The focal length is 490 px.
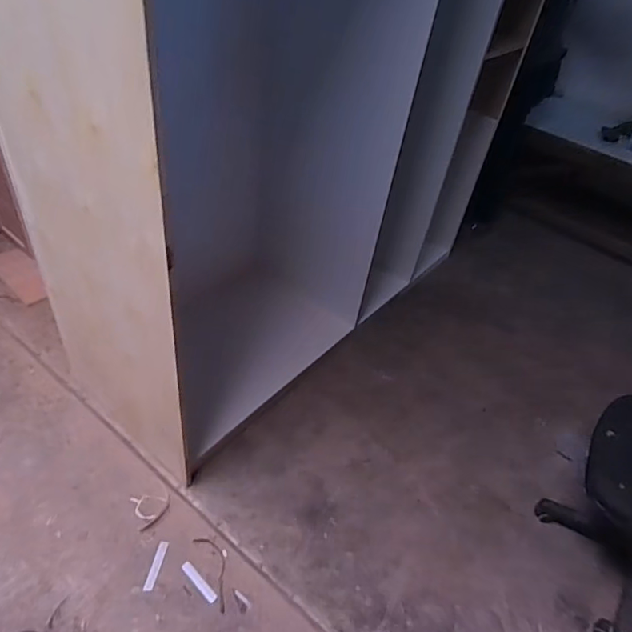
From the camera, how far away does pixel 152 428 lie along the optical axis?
146.4 centimetres

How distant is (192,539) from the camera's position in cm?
143.9

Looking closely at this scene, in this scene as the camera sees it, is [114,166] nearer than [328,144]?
Yes

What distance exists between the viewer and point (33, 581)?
4.452ft

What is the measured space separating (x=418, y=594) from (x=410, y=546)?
0.126 meters

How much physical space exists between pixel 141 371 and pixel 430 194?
4.295 ft

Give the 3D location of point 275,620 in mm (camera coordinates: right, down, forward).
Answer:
(-108, 814, 1304)

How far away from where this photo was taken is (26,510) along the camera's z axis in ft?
4.922

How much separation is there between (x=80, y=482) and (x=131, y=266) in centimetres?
90.3

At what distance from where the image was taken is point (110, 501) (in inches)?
59.71

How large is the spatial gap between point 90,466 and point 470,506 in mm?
1223

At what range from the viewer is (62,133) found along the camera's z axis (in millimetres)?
926

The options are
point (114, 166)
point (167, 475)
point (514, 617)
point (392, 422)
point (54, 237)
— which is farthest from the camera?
point (392, 422)

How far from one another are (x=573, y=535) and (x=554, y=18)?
2102mm

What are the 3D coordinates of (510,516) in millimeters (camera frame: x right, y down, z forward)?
(608, 628, 1529)

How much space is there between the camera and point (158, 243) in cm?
89.6

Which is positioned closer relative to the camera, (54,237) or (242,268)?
(54,237)

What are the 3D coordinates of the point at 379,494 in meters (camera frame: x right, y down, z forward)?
(0.204, 0.572, 1.561)

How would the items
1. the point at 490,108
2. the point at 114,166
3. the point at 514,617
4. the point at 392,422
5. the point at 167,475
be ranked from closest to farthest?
the point at 114,166 < the point at 514,617 < the point at 167,475 < the point at 392,422 < the point at 490,108

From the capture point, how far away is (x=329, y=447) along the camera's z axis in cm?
164.7

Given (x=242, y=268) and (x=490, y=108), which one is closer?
(x=242, y=268)

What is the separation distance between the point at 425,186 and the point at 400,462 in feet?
3.517

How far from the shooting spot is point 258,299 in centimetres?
169.6
